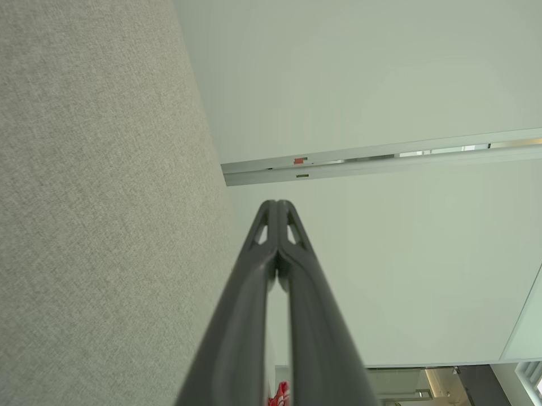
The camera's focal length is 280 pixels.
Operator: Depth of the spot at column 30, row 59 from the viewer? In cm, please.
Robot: 14.2 cm.
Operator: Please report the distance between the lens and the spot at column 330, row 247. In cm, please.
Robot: 91.0 cm.
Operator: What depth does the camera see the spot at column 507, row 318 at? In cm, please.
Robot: 102.7 cm.
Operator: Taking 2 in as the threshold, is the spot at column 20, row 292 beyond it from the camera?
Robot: Yes.
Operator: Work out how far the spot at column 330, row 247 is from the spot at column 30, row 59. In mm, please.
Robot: 865 mm.
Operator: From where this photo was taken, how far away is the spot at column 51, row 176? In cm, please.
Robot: 15.2 cm.
